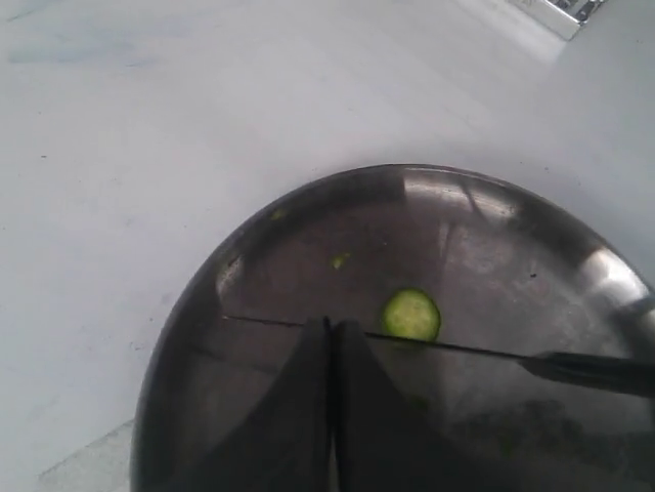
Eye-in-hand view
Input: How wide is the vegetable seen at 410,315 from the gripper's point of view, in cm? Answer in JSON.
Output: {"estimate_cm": 3}
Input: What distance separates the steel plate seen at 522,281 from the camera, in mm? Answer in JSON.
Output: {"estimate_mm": 265}
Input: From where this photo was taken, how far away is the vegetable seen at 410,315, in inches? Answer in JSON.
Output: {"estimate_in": 9}
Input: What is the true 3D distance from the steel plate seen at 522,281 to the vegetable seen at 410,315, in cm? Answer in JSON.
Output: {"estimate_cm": 7}
